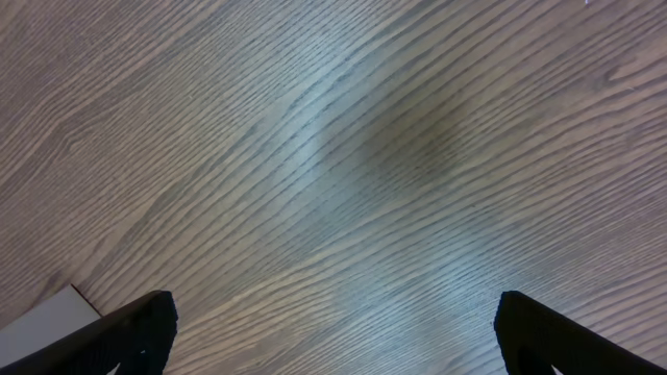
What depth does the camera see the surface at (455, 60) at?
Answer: 25.3 centimeters
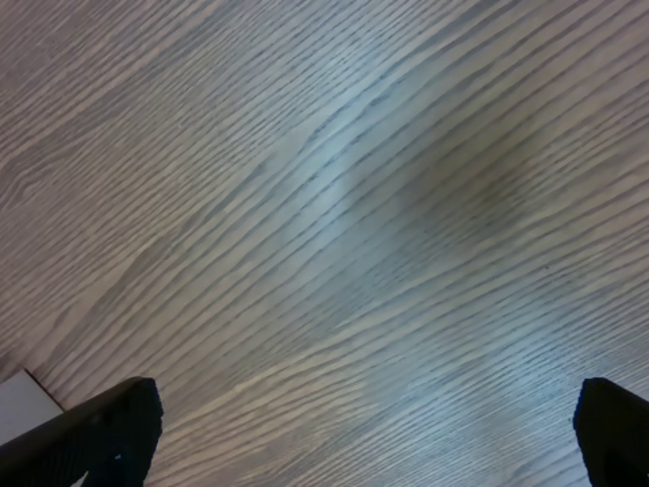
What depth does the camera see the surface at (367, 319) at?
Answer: 30.2 centimeters
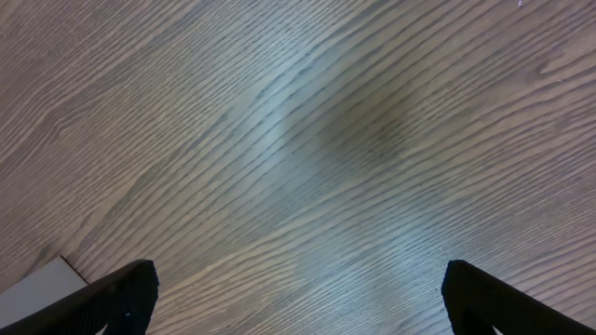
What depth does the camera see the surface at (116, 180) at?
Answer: 31.1 centimeters
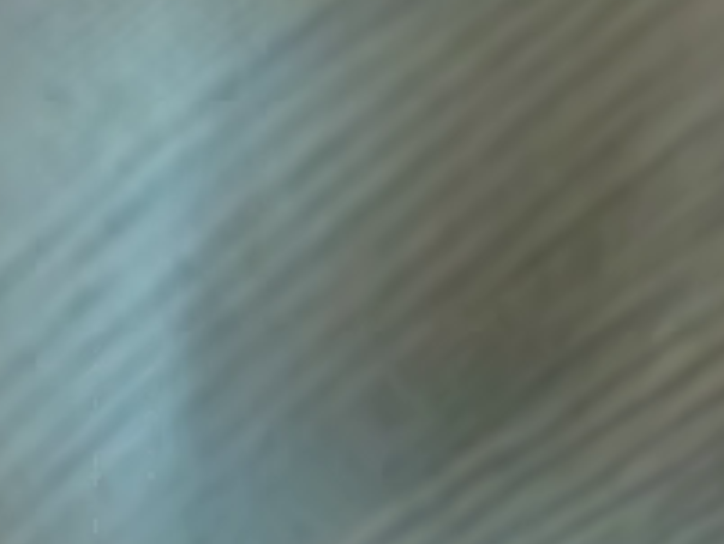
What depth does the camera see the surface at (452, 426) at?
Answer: 33.0 centimeters
